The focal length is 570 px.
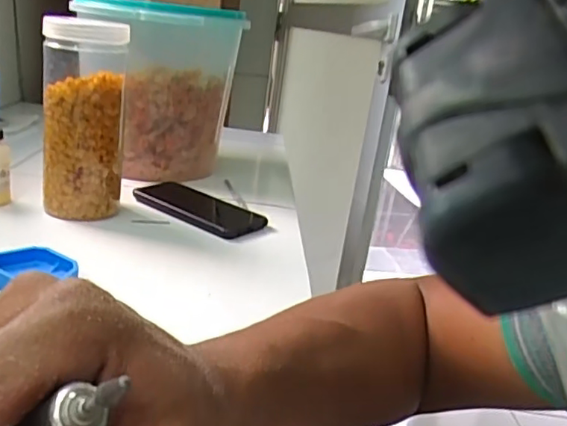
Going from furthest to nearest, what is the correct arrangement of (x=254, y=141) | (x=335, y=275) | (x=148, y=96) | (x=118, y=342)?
(x=335, y=275) → (x=254, y=141) → (x=148, y=96) → (x=118, y=342)

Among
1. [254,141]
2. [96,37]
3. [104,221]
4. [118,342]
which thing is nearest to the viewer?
[118,342]

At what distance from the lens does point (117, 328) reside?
0.165 m

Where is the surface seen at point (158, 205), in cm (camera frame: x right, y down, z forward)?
(-15.3, -1.0, 68.7)

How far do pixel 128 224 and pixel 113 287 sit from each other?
73 millimetres

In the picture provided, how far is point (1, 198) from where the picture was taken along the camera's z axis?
2.038 feet

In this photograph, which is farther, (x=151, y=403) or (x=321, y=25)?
(x=321, y=25)

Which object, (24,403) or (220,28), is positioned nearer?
(24,403)

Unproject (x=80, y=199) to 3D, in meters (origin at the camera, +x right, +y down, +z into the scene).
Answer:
(-0.223, -0.014, 0.605)

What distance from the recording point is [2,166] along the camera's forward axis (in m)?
0.608

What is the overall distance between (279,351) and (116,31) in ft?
1.379

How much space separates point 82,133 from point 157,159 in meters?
0.209

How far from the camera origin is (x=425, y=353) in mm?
384

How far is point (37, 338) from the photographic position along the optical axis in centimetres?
14.9

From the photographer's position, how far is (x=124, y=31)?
58.2 centimetres

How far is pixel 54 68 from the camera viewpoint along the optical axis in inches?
22.41

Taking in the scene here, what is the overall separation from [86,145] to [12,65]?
0.714m

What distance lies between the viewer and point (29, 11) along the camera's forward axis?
1121 mm

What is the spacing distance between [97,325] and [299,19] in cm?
193.9

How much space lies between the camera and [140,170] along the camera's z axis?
78.9 centimetres

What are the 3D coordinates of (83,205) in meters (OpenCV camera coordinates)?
(-0.220, -0.008, 0.609)

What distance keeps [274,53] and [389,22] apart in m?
0.780

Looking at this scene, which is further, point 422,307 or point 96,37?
point 96,37
